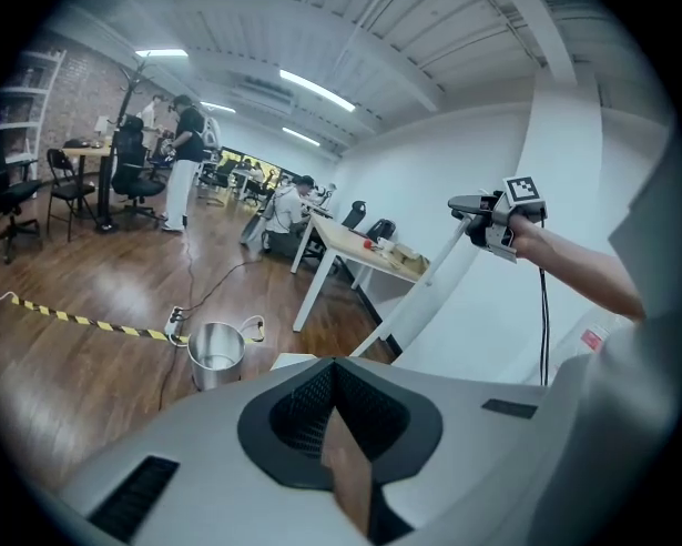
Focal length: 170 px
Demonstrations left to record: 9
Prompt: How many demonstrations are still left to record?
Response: There are 9 demonstrations left to record.

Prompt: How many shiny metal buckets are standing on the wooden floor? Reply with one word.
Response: One

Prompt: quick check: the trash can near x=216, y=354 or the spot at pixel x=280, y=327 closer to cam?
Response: trash can near x=216, y=354

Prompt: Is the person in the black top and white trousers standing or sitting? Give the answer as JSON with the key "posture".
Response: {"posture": "standing"}

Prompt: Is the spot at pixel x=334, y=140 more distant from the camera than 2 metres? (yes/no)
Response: Yes

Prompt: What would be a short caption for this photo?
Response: Fisheye view of a busy workshop office

